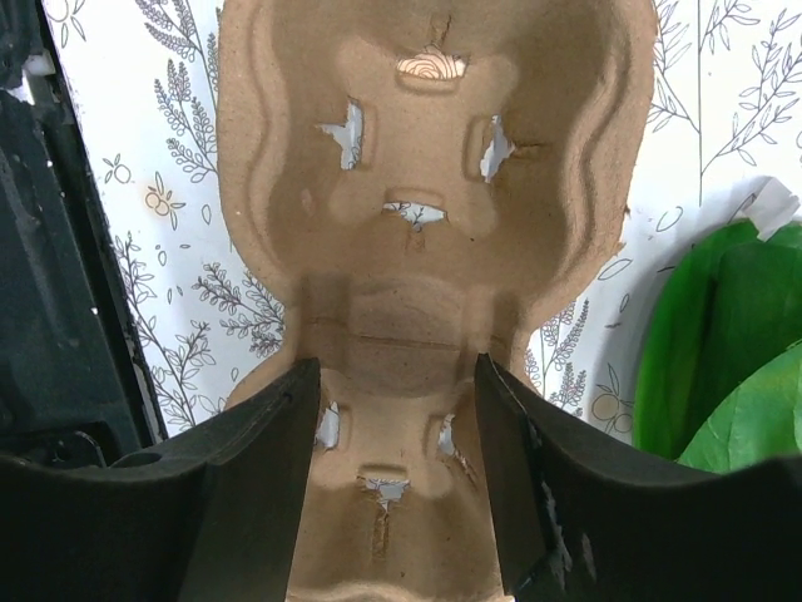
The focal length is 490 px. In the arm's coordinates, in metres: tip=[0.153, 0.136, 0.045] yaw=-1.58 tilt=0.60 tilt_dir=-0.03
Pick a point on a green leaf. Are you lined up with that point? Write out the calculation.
Green leaf: at (753, 427)
Where the gripper would land if it went straight down: (396, 369)
Error right in the picture ≈ 0.096 m
Error up in the picture ≈ -0.008 m
Picture right, in the arm's axes = (cos(yaw), sin(yaw)) = (cos(-1.58), sin(-1.58)) = (-0.009, -1.000)
Picture up, in the arm's axes = (-sin(yaw), cos(yaw)) = (1.000, -0.009)
Move = error right × picture right + error up × picture up = 0.096 × (-0.009, -1.000) + (-0.008) × (1.000, -0.009) = (-0.009, -0.096) m
New position = tip + move = (0.153, 0.136) + (-0.009, -0.096) = (0.144, 0.040) m
Length of the move = √((-0.009)² + (-0.096)²) = 0.096 m
Lined up (within 0.02 m)? 0.096 ≥ 0.02, so no
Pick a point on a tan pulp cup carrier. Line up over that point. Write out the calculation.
Tan pulp cup carrier: at (396, 304)
Where the gripper would land if it went straight down: (396, 369)
Error right in the picture ≈ 0.000 m
Error up in the picture ≈ 0.022 m
Picture right, in the arm's axes = (cos(yaw), sin(yaw)) = (cos(-1.58), sin(-1.58)) = (-0.009, -1.000)
Picture up, in the arm's axes = (-sin(yaw), cos(yaw)) = (1.000, -0.009)
Move = error right × picture right + error up × picture up = 0.000 × (-0.009, -1.000) + 0.022 × (1.000, -0.009) = (0.022, 0.000) m
New position = tip + move = (0.153, 0.136) + (0.022, 0.000) = (0.175, 0.136) m
Length of the move = √(0.022² + 0.000²) = 0.022 m
Lined up to begin with (within 0.02 m)? 0.022 ≥ 0.02, so no
